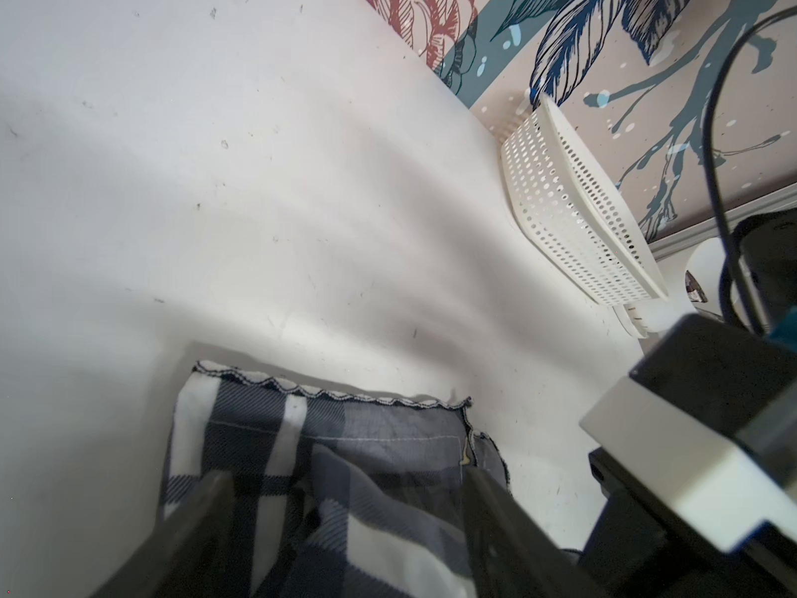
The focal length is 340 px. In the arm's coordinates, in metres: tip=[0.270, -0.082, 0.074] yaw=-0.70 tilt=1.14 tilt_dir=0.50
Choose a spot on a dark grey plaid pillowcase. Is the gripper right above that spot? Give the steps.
Dark grey plaid pillowcase: pixel (250, 418)
Spot straight below the gripper: (264, 490)
Error right in the picture ≈ -0.010 m
Error up in the picture ≈ 0.024 m
Picture right, in the arm's axes = (cos(yaw), sin(yaw)) = (cos(-0.70), sin(-0.70)) = (0.765, -0.644)
Picture up, in the arm's axes = (-sin(yaw), cos(yaw)) = (0.644, 0.765)
Move = error right × picture right + error up × picture up = -0.010 × (0.765, -0.644) + 0.024 × (0.644, 0.765) = (0.008, 0.025) m
New position = tip + move = (0.270, -0.082) + (0.008, 0.025) = (0.278, -0.057) m
Distance to move = √(0.008² + 0.025²) = 0.026 m
Lined up (within 0.02 m)? 0.026 ≥ 0.02, so no
